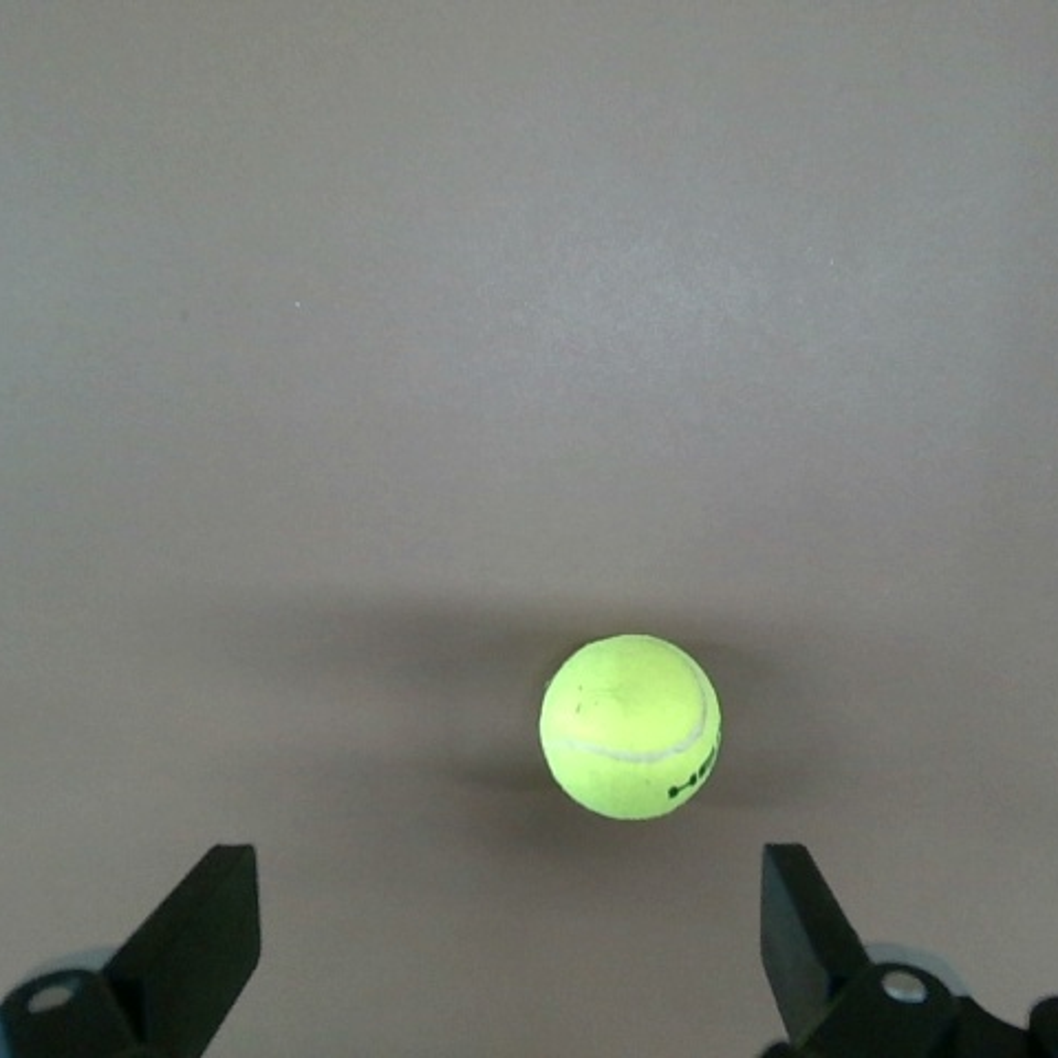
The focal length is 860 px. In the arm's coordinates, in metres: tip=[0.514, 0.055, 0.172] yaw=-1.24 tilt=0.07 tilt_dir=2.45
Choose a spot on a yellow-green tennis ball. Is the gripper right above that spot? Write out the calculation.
Yellow-green tennis ball: at (631, 715)
Where the gripper would land: (563, 658)
Gap right in the image ≈ 0.024 m
Gap up in the image ≈ -0.013 m
Image right, in the arm's axes = (cos(yaw), sin(yaw)) = (cos(-1.24), sin(-1.24)) = (0.325, -0.946)
Image up, in the arm's axes = (-sin(yaw), cos(yaw)) = (0.946, 0.325)
Move = gap right × image right + gap up × image up = 0.024 × (0.325, -0.946) + (-0.013) × (0.946, 0.325) = (-0.004, -0.027) m
New position = tip + move = (0.514, 0.055) + (-0.004, -0.027) = (0.510, 0.028) m
Length of the move = √((-0.004)² + (-0.027)²) = 0.027 m
Lined up (within 0.02 m)? 0.027 ≥ 0.02, so no
